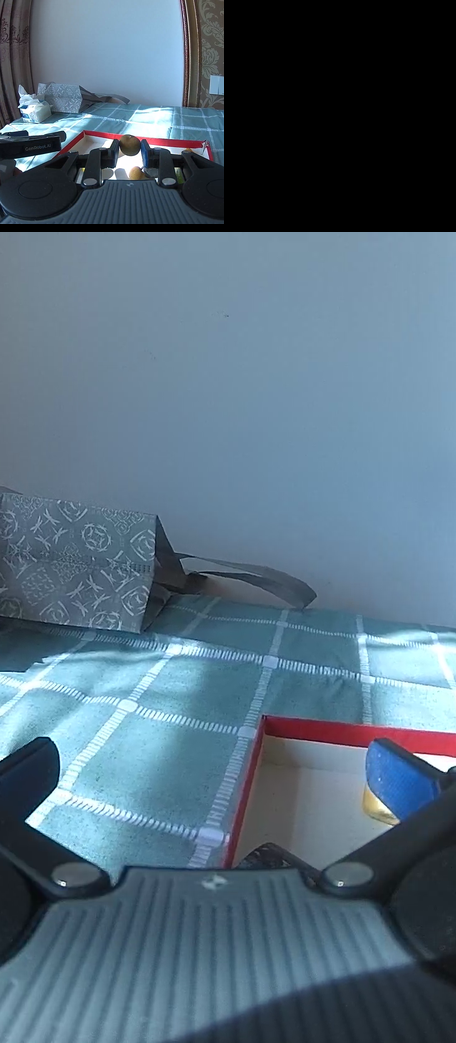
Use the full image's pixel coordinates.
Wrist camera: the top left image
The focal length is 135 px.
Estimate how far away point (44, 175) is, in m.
0.053
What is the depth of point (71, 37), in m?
0.758
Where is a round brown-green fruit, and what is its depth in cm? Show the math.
Pixel: (130, 145)
Edges: (130, 134), (130, 156)
Span in the image = 156 - 134 = 22 px
Actual span ≈ 2.2 cm
Distance = focal length · actual span / span in the image = 135 · 2.2 / 22 = 13.5 cm
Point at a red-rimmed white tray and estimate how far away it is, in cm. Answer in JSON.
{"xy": [104, 134], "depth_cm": 33.7}
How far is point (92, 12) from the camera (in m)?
0.652
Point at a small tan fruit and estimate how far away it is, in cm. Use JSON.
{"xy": [136, 173], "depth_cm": 21.3}
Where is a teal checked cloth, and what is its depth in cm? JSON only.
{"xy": [194, 120], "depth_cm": 44.1}
